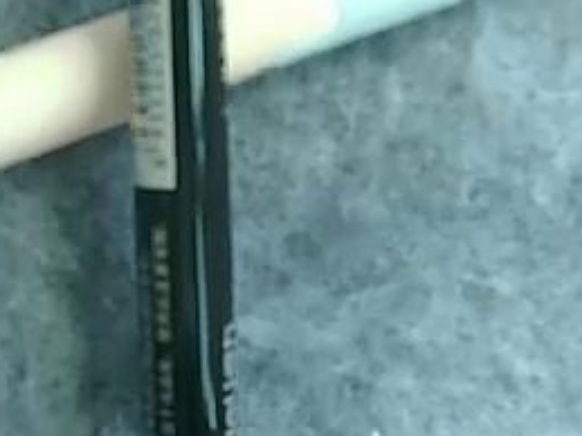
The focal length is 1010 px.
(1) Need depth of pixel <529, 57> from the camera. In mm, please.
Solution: about 132 mm
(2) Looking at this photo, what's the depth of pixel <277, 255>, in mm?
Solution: about 128 mm
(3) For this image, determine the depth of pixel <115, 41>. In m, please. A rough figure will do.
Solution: about 0.12 m
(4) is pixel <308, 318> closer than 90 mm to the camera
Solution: no
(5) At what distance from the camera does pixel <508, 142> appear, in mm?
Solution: about 132 mm
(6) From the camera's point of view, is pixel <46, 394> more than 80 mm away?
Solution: yes
